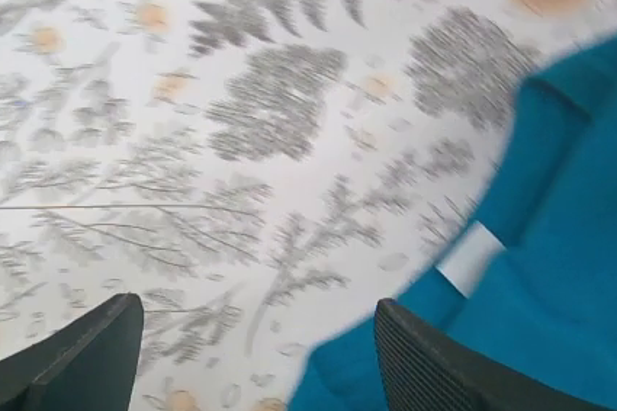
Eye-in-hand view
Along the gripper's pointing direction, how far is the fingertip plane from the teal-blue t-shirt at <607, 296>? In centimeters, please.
3.4 centimeters
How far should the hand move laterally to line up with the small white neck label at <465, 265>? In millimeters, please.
Right 83 millimeters
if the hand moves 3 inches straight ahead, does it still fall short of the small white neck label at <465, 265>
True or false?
False
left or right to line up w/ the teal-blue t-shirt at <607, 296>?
Right
